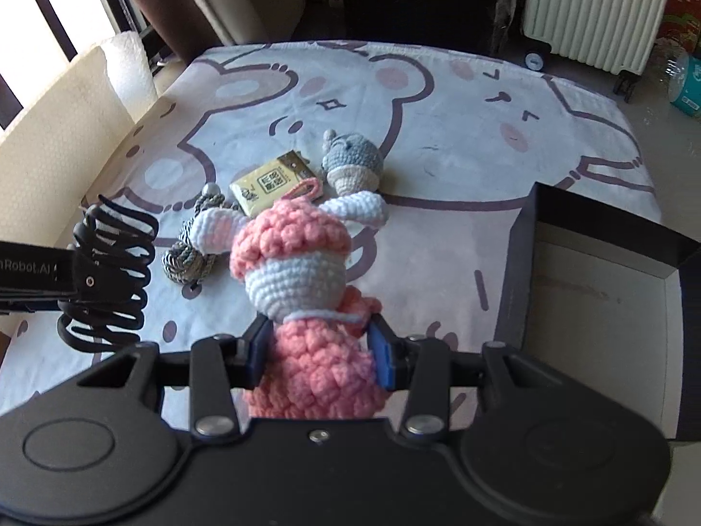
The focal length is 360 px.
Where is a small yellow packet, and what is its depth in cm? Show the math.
Position in the image: (268, 183)
Edges: (239, 202), (303, 161)
Apparent span = √((303 − 239)² + (202 − 161)²) = 76 px
Real span ≈ 7.2 cm
Depth = focal length × real span / apparent span = 360 × 7.2 / 76 = 34.1 cm
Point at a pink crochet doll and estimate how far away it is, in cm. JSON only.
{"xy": [289, 255], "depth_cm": 13.1}
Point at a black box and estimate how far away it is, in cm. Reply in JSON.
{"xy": [600, 298], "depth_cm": 24.4}
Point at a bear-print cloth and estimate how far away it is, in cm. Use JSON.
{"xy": [464, 130], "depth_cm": 37.2}
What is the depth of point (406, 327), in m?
0.27
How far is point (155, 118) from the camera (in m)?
0.48
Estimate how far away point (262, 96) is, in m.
0.46
